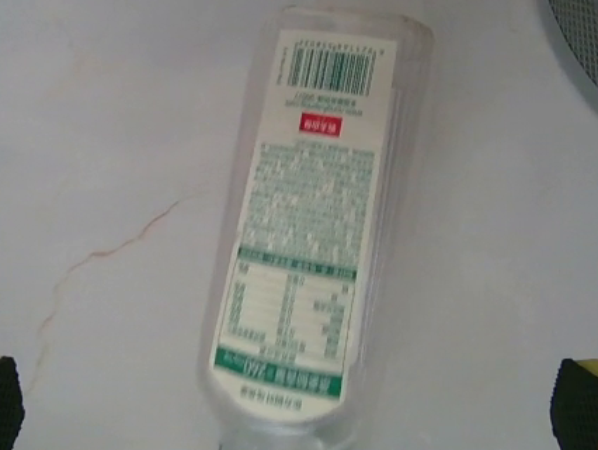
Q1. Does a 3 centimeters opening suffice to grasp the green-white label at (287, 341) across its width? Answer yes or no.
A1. No.

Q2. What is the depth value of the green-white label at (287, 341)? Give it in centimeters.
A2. 16.3 centimeters.

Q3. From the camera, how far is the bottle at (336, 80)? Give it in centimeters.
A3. 16.6 centimeters.

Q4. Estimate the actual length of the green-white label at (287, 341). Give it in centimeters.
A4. 11.6 centimeters.

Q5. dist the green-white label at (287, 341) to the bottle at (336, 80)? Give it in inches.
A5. 3.1 inches.

